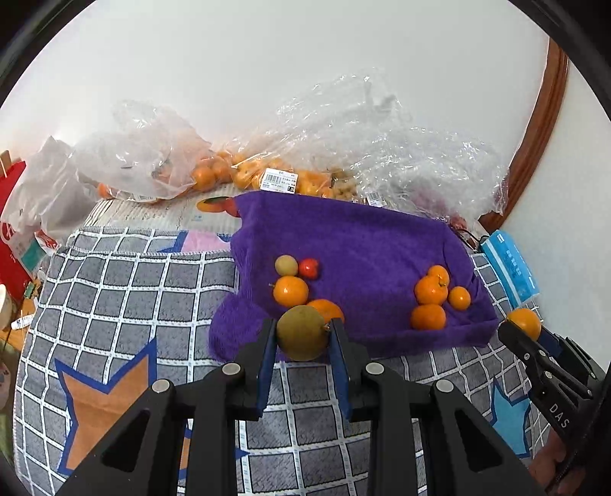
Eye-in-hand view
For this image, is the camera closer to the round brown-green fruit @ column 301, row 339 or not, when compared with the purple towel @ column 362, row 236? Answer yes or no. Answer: Yes.
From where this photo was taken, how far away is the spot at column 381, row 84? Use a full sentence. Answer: From the lens, the spot at column 381, row 84 is about 31.2 centimetres away.
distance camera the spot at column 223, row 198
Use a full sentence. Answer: The camera is separated from the spot at column 223, row 198 by 33.2 centimetres.
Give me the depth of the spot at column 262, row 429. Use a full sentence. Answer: The spot at column 262, row 429 lies at roughly 15.1 centimetres from the camera.
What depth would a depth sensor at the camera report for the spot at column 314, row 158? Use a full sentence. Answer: The distance from the camera to the spot at column 314, row 158 is 34.7 centimetres.
